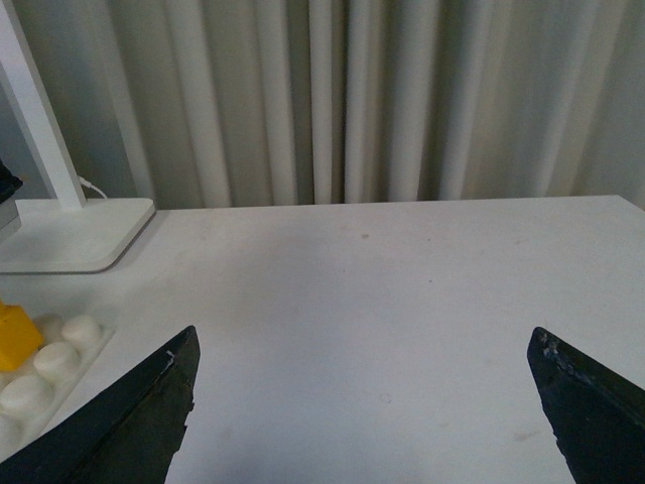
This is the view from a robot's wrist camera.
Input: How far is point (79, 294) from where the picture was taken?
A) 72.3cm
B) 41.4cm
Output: B
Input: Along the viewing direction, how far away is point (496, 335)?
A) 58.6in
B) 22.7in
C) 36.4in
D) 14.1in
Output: D
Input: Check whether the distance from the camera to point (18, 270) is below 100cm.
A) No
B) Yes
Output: B
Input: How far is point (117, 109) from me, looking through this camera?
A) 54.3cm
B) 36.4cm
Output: A
